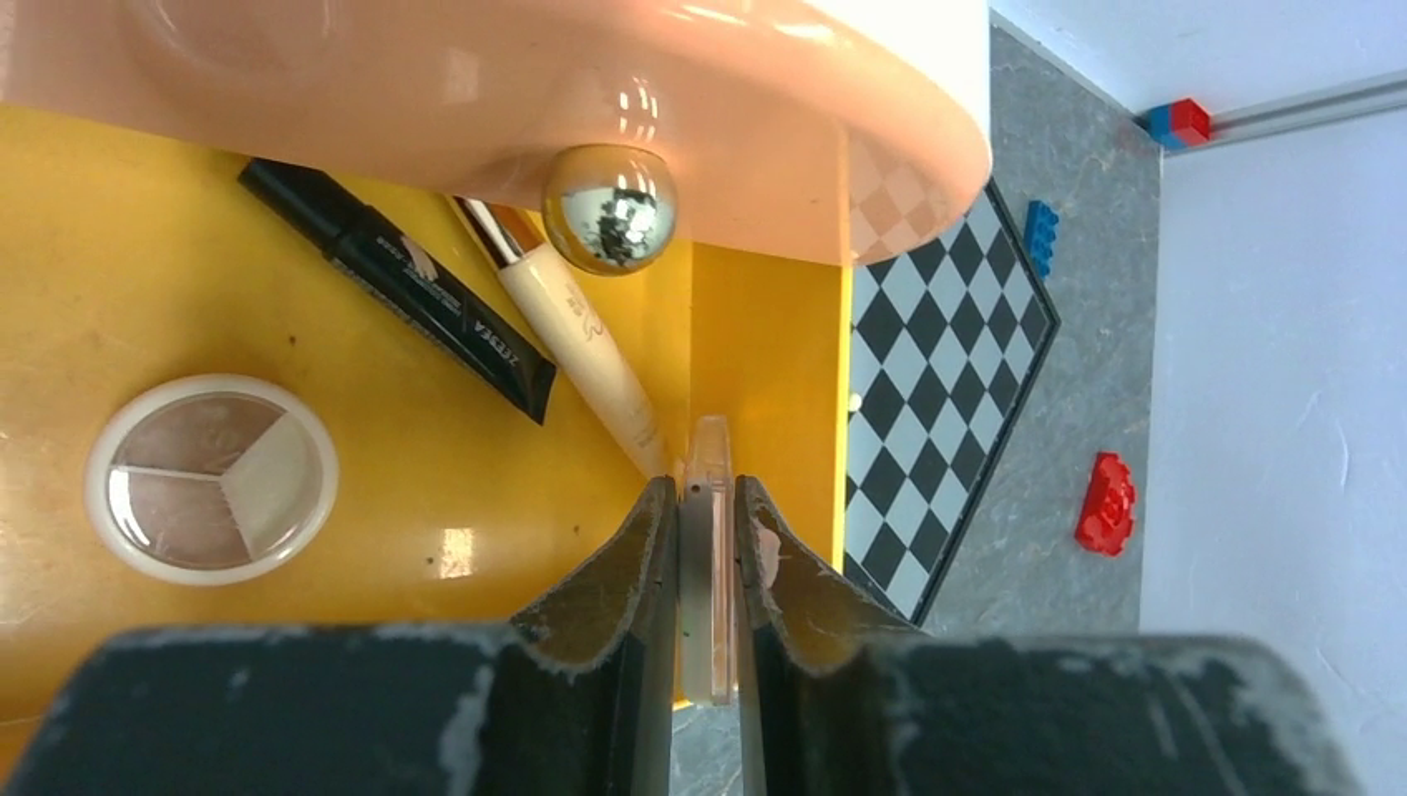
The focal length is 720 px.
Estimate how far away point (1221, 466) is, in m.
0.775
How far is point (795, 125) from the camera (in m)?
0.106
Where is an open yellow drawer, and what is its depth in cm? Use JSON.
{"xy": [199, 282], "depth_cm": 17.3}
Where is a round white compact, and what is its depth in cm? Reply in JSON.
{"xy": [211, 480], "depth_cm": 16.5}
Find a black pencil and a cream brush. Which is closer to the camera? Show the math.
Black pencil: pixel (399, 291), depth: about 18.7 cm
Cream brush: pixel (581, 340), depth: about 22.1 cm
Depths: 18.7 < 22.1
Closer: black pencil
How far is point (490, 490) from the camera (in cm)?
22.1
